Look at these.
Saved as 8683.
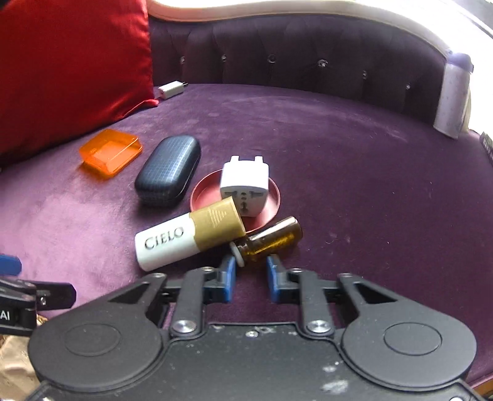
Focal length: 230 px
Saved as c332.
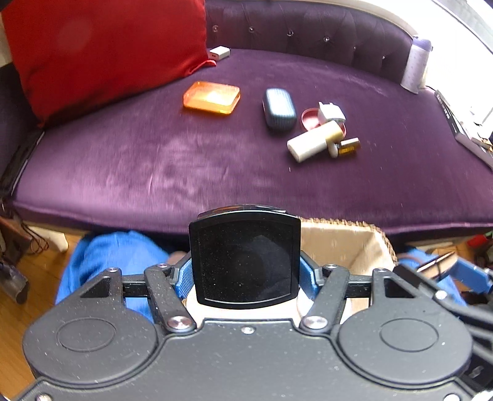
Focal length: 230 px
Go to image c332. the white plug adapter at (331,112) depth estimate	31.7 centimetres
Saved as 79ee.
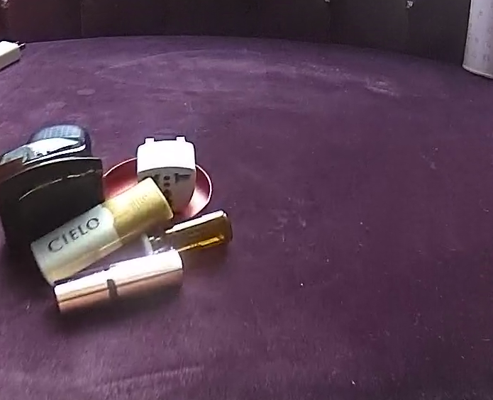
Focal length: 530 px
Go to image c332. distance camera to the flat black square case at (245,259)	12.0 centimetres
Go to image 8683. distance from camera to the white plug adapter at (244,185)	16.5 centimetres
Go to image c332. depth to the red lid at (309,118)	35.2 centimetres
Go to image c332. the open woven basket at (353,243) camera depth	27.8 centimetres
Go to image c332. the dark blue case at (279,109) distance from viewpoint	32.3 centimetres
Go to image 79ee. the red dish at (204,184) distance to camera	34.8 centimetres
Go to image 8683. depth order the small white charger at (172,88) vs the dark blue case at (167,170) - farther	the small white charger
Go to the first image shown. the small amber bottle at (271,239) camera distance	15.8 centimetres
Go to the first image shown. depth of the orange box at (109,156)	24.1 centimetres
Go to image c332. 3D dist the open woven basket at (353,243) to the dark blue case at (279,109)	21.9 centimetres
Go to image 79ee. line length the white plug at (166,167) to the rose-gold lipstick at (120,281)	7.9 centimetres
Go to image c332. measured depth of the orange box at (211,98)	33.9 centimetres
